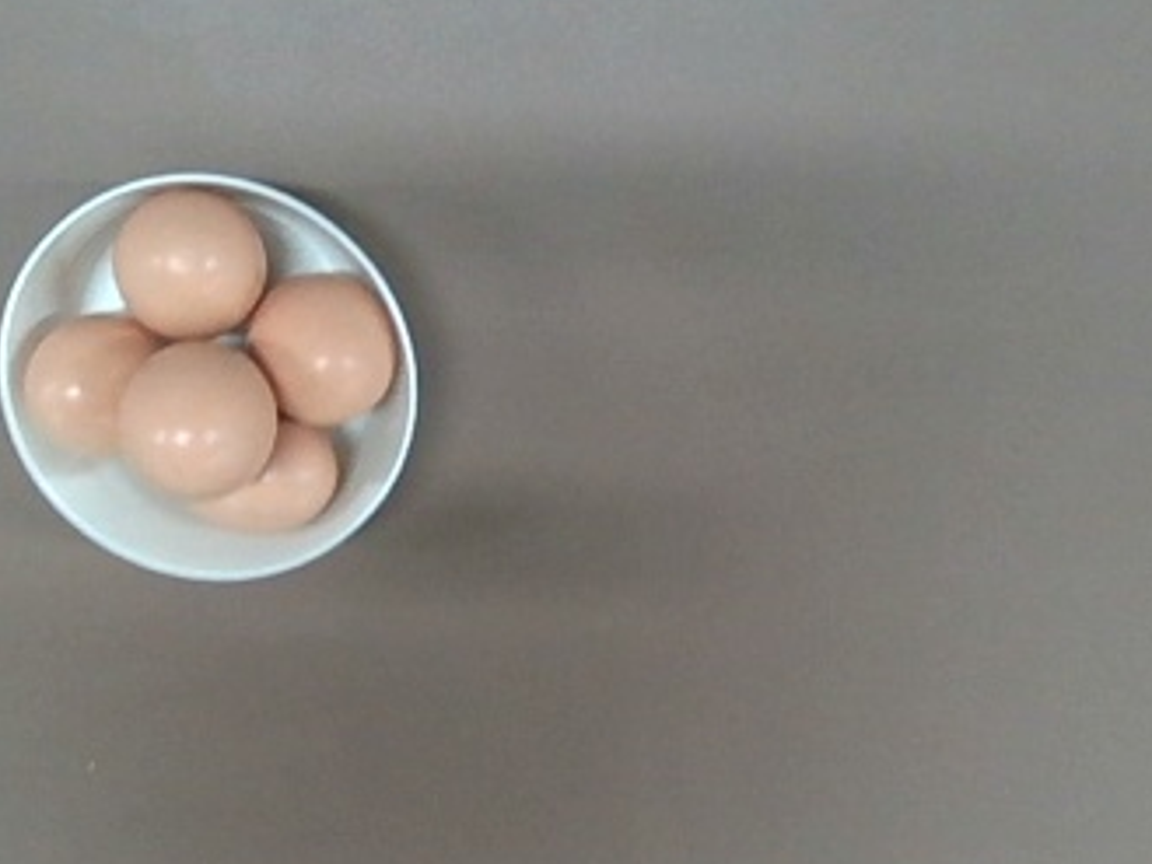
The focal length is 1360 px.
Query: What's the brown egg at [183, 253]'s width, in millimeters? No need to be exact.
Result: 40 millimetres
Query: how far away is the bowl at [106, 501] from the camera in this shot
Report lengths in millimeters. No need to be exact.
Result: 402 millimetres
